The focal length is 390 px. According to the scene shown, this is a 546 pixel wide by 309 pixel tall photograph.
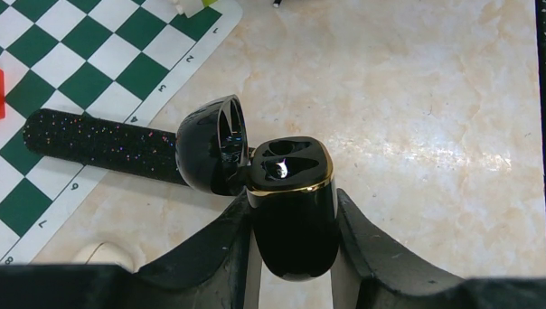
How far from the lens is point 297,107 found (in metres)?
0.340

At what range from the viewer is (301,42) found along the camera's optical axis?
0.359 metres

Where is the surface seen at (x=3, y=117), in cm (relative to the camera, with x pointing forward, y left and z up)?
(36.3, 24.3, 3.3)

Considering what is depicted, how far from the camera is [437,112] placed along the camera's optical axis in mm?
326

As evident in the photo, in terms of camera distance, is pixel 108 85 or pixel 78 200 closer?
pixel 78 200

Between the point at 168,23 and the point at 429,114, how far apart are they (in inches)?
10.06

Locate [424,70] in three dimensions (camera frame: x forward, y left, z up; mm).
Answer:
(339, -135, 74)

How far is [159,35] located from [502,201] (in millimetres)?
334

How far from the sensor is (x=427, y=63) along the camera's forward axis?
34.1cm

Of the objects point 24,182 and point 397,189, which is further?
point 24,182

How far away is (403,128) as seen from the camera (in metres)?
0.325

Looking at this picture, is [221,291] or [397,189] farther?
[397,189]

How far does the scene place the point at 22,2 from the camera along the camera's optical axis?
401 millimetres

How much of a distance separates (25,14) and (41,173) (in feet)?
0.561

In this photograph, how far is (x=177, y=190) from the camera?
1.078 ft

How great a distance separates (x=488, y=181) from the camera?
1.000 ft

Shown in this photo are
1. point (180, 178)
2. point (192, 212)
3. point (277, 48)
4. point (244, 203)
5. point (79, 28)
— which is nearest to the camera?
point (244, 203)

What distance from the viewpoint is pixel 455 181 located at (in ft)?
1.009

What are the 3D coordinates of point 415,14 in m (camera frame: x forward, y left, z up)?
(0.356, -0.134, 0.131)

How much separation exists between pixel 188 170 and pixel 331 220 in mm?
40

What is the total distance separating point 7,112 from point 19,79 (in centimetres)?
3.4

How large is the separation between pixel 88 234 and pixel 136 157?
8.0 cm

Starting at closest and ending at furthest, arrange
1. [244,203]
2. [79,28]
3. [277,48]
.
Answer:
[244,203], [277,48], [79,28]
